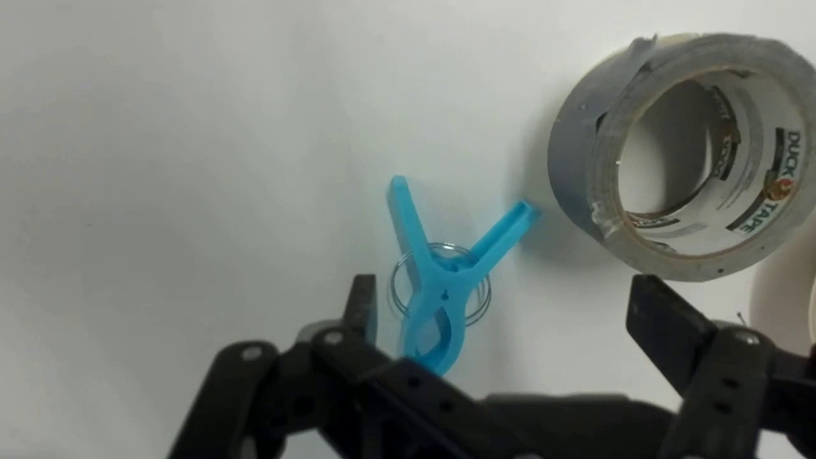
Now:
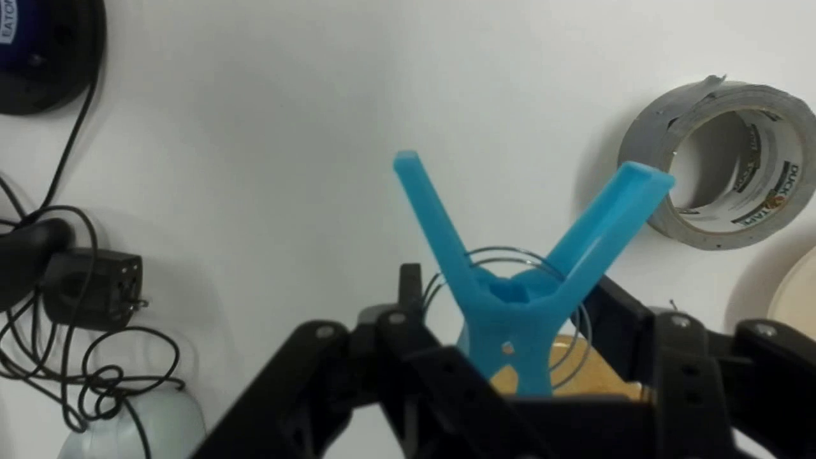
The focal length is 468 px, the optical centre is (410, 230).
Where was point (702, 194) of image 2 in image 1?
[674, 191]
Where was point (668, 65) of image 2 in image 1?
[580, 37]
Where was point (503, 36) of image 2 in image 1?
[352, 57]
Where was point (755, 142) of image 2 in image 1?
[725, 108]
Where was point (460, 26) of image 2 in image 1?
[291, 60]
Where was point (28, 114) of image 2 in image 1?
out of view
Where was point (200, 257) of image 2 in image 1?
[61, 439]
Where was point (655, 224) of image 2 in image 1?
[622, 260]
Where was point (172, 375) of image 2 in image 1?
out of view
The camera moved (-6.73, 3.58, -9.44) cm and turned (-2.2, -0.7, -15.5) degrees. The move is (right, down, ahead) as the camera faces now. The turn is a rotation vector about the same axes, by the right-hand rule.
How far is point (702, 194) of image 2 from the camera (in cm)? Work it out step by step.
In image 1: (674, 191)
Lens distortion: small
With the camera's turn undone = (674, 191) rotated by (2.2, 0.7, 15.5) degrees = (685, 246)
Parallax in y = 246 - 194 = 52 px
Pixels from centre = 246 - 230 = 16 px
Depth = (focal length × move down - pixels from centre × move ahead) / parallax = (468 × 3.58 - 16 × (-9.44)) / 52 = (1675.44 - (-151.04)) / 52 = 1826.48 / 52 = 35.1 cm
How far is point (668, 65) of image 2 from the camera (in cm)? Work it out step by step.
In image 1: (580, 37)
Lens distortion: small
With the camera's turn undone = (580, 37) rotated by (2.2, 0.7, 15.5) degrees = (638, 69)
Parallax in x = 638 - 668 = -30 px
Pixels from centre = 638 - 410 = 228 px
Depth = (focal length × move right - pixels from centre × move ahead) / parallax = (468 × (-6.73) - 228 × (-9.44)) / (-30) = (-3149.64 - (-2152.32)) / (-30) = -997.32 / (-30) = 33.2 cm
